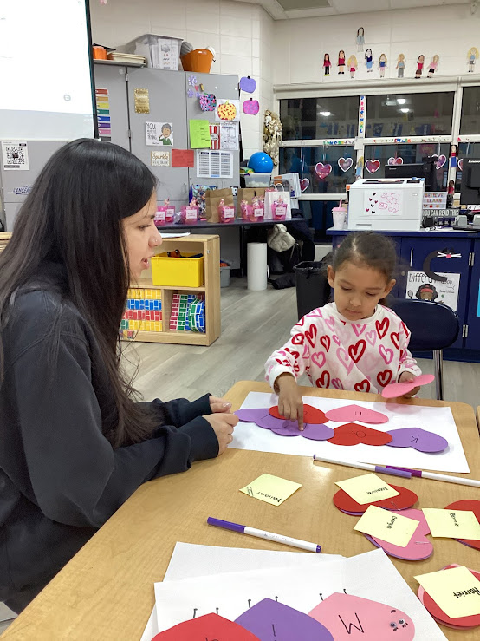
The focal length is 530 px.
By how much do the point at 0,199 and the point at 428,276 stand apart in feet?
9.89

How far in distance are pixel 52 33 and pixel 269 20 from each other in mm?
3839

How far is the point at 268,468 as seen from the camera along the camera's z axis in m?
0.89

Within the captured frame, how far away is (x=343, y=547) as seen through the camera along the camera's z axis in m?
0.69

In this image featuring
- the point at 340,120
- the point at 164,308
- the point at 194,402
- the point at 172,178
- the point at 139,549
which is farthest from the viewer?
the point at 340,120

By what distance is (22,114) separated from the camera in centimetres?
304

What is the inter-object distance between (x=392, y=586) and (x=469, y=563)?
120 millimetres

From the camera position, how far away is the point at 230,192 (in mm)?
5316

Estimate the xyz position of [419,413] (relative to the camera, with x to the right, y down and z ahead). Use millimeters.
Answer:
(378, 195, 1118)

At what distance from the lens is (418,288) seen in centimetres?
351

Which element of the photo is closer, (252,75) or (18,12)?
(18,12)

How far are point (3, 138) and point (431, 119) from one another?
15.5 ft

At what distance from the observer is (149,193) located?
0.90 m

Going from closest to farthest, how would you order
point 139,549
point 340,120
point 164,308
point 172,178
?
point 139,549 → point 164,308 → point 172,178 → point 340,120

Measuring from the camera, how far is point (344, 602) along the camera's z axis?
1.95 feet

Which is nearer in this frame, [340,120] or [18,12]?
[18,12]

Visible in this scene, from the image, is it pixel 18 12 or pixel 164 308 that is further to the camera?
pixel 164 308

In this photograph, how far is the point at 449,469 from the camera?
88 centimetres

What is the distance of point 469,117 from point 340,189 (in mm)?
1591

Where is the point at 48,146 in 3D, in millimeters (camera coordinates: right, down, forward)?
(-1200, -1094, 3346)

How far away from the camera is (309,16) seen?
603 centimetres

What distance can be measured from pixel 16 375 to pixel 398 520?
22.1 inches

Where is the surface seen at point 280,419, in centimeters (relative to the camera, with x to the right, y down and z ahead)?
(8, 20, 108)
